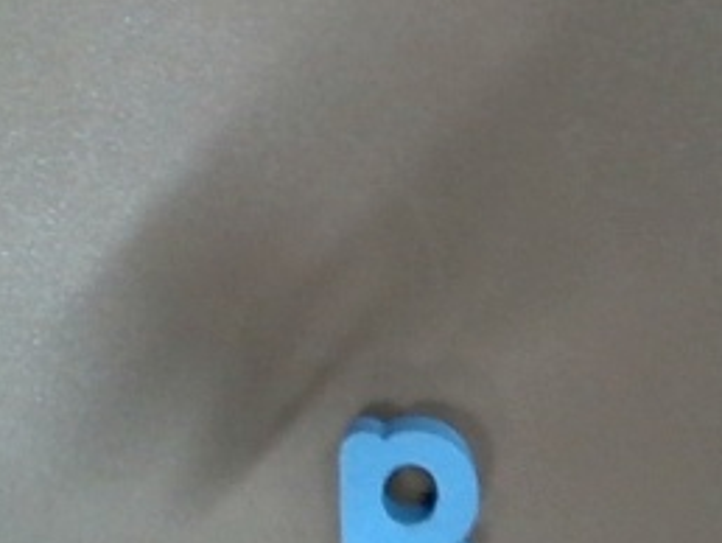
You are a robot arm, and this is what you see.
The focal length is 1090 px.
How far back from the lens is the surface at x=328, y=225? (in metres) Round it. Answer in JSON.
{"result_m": 0.18}

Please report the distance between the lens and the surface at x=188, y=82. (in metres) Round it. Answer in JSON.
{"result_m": 0.18}

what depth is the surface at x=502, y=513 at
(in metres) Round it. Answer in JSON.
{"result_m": 0.20}

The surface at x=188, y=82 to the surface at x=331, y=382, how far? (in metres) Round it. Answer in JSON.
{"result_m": 0.06}

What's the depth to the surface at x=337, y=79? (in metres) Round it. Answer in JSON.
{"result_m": 0.18}

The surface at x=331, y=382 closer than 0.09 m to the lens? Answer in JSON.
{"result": false}

